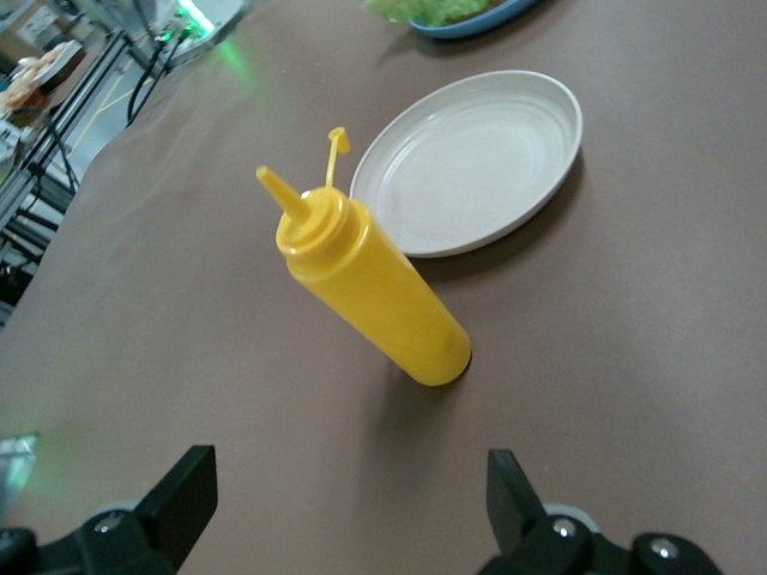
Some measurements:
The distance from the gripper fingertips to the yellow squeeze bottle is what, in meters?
0.080
